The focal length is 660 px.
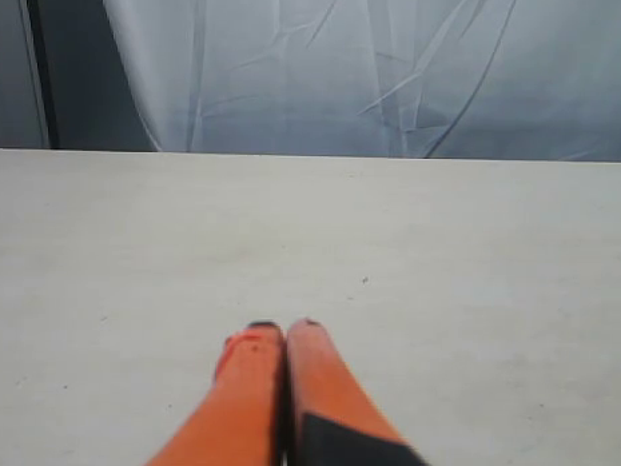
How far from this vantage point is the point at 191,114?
73.7cm

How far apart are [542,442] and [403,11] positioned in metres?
0.472

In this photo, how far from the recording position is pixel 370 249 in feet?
1.759

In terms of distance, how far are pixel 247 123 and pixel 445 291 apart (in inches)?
13.89

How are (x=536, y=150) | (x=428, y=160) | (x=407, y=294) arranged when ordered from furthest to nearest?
(x=536, y=150) > (x=428, y=160) > (x=407, y=294)

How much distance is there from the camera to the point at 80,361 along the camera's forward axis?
40.7 cm

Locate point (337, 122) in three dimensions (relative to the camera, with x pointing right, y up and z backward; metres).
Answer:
(0.031, 0.128, -0.752)

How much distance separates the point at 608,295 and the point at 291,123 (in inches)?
15.31

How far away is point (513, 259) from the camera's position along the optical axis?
532mm

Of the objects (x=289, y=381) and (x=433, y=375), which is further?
(x=433, y=375)

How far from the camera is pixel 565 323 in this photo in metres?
0.464

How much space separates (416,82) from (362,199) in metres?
0.192

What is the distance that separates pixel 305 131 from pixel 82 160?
251 millimetres

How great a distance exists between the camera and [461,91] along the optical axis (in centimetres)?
73.2

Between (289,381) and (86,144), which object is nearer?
(289,381)

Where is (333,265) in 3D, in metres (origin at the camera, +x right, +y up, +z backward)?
(0.017, -0.025, -0.513)

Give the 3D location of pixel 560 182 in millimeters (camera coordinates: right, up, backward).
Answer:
(244, 50, -659)

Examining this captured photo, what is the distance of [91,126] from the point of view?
105.2 cm

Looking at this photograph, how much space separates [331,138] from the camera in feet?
2.500

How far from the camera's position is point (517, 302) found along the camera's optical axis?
19.00 inches

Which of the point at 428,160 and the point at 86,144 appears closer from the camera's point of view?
the point at 428,160

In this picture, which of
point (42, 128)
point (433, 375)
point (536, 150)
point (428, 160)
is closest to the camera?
point (433, 375)

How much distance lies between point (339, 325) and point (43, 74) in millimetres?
763
